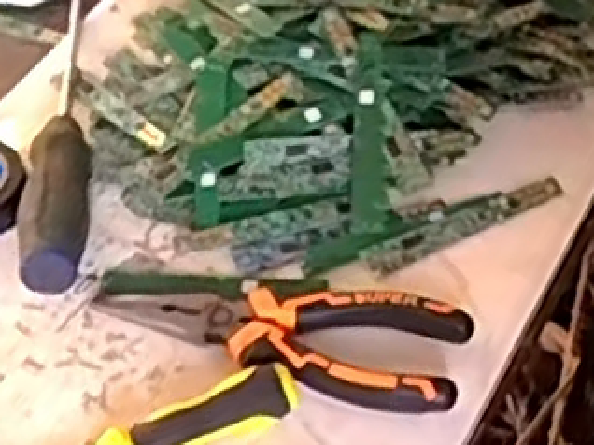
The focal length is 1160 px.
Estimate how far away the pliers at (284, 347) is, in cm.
48.8
